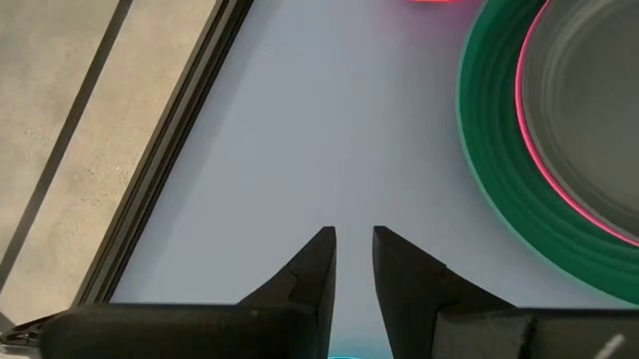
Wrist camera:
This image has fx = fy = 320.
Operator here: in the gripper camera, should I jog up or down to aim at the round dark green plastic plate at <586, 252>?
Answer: Nudge it down.
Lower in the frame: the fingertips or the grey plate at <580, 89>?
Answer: The fingertips are lower in the frame.
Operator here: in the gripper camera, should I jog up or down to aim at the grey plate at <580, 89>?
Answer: Nudge it up.
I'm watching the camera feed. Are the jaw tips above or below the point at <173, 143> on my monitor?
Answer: In the image, the jaw tips are below the point at <173, 143>.
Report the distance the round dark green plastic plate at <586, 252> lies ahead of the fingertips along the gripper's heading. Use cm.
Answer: The round dark green plastic plate at <586, 252> is 6.4 centimetres ahead.
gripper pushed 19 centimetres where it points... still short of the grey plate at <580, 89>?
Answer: No.
